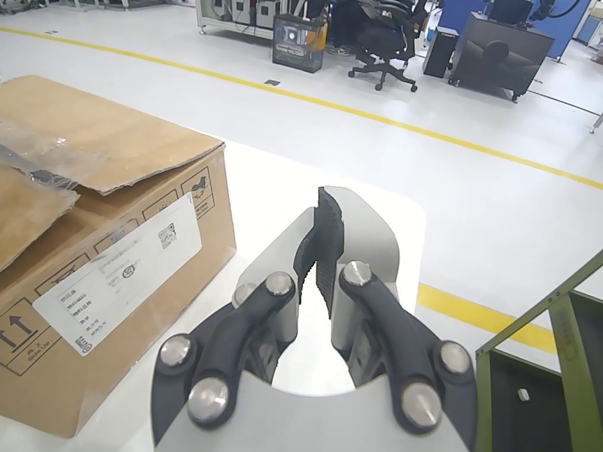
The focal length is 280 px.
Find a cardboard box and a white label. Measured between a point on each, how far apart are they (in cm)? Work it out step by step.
Cardboard box: pixel (145, 225), depth: about 20.9 cm
White label: pixel (90, 303), depth: about 18.8 cm
Offset across the image: about 5.9 cm
Depth offset = 20.9 - 18.8 = 2.1 cm
Straight-line distance = sqrt(offset across the image^2 + depth offset^2) = sqrt(5.9^2 + 2.1^2) = 6.3 cm
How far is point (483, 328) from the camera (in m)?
1.010
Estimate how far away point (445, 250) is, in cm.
126.5
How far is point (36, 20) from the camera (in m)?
3.175
